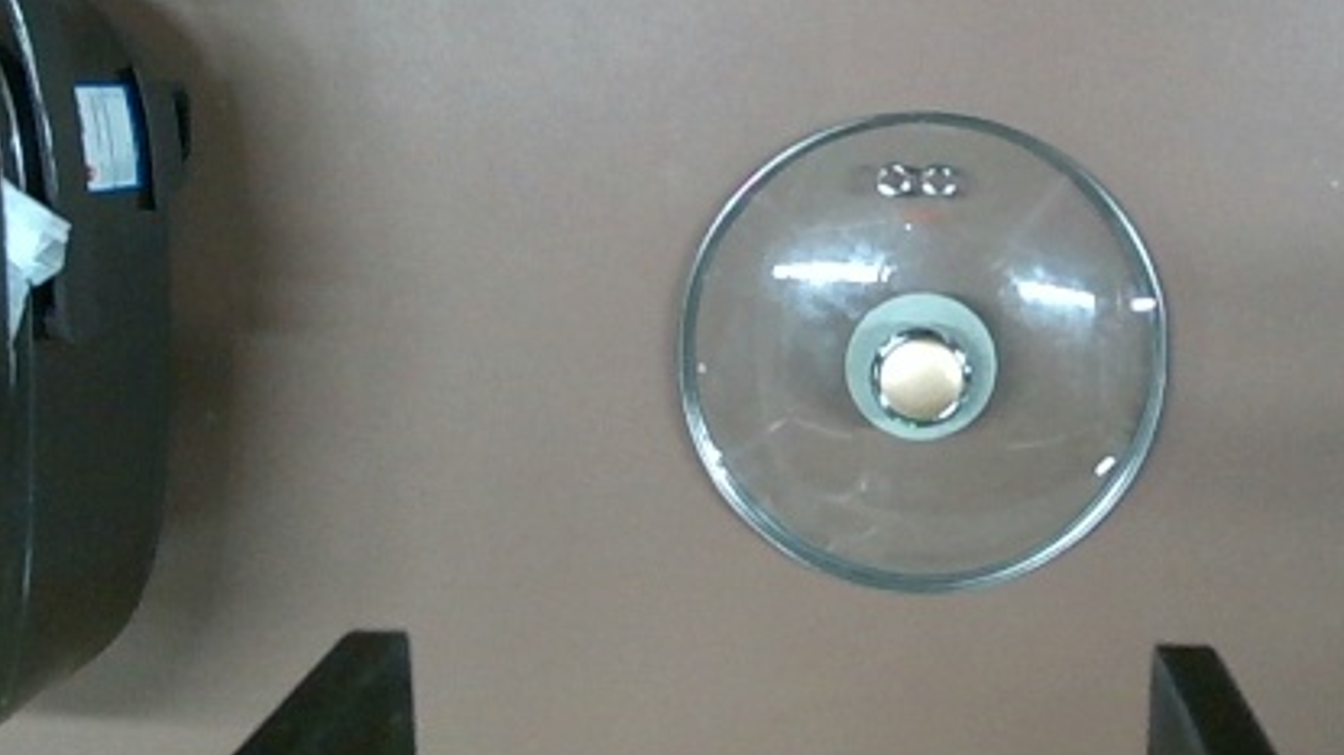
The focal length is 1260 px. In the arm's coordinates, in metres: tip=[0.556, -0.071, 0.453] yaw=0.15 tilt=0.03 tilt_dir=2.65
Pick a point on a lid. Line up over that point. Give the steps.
Lid: at (924, 354)
Going straight down, the gripper lands at: (862, 296)
Offset right in the image ≈ 0.029 m
Offset up in the image ≈ -0.021 m
Image right, in the arm's axes = (cos(yaw), sin(yaw)) = (cos(0.15), sin(0.15)) = (0.989, 0.149)
Image up, in the arm's axes = (-sin(yaw), cos(yaw)) = (-0.149, 0.989)
Move = offset right × image right + offset up × image up = 0.029 × (0.989, 0.149) + (-0.021) × (-0.149, 0.989) = (0.032, -0.016) m
Goal = tip + move = (0.556, -0.071) + (0.032, -0.016) = (0.588, -0.087) m
Length of the move = √(0.032² + (-0.016)²) = 0.036 m
Lined up to begin with (within 0.02 m)? 0.036 ≥ 0.02, so no
